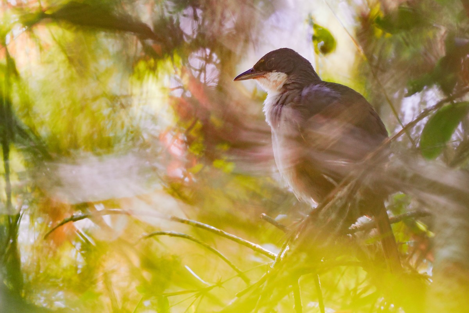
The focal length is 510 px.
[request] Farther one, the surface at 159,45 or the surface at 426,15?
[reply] The surface at 159,45.
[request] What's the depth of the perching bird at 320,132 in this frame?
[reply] 32.6 cm.
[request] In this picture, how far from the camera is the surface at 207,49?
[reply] 36.8 cm.
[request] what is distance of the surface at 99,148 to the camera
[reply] 37.0 cm.
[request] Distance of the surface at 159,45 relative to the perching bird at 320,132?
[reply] 13.5 cm.
